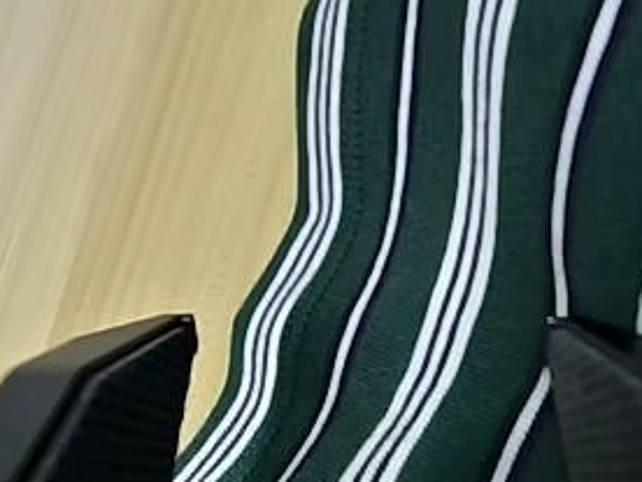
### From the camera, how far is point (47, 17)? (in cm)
Approx. 34.8 cm.

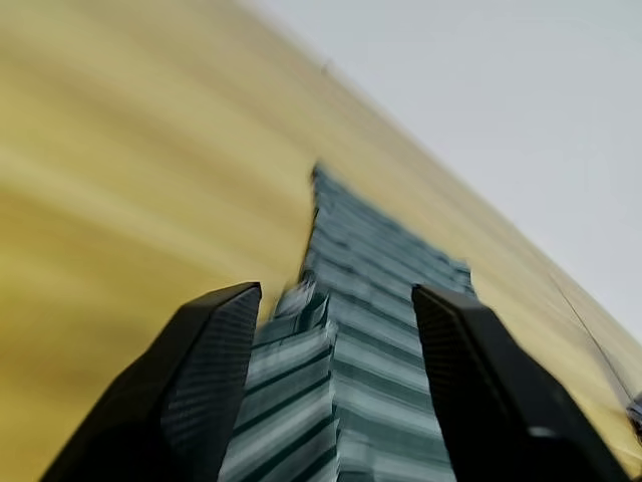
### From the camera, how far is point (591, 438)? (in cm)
Approx. 4.7 cm.

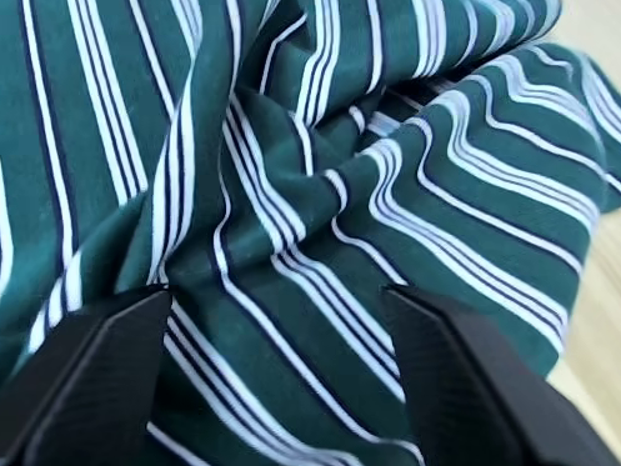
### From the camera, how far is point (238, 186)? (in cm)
Approx. 10.9 cm.

